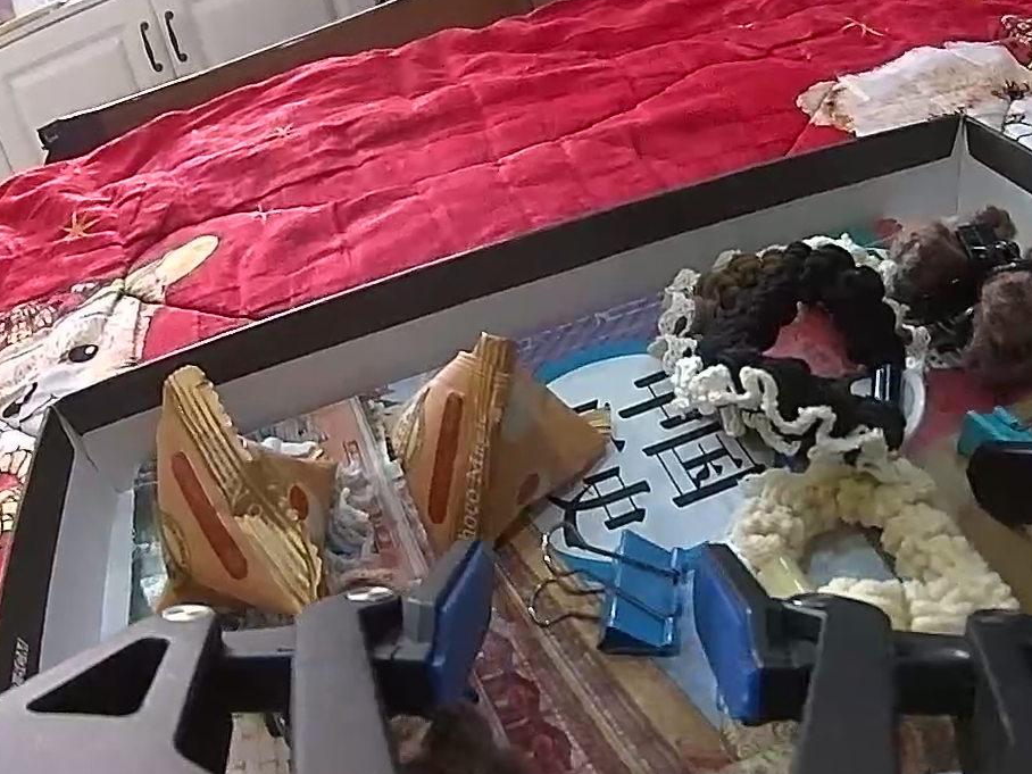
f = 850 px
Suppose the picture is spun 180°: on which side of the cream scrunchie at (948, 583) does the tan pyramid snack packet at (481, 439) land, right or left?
right
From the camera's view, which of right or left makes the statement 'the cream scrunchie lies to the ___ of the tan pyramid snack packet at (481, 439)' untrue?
left
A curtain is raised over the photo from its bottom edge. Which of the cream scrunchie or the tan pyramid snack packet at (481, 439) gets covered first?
the cream scrunchie
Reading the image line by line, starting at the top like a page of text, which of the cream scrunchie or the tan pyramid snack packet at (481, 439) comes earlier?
the tan pyramid snack packet
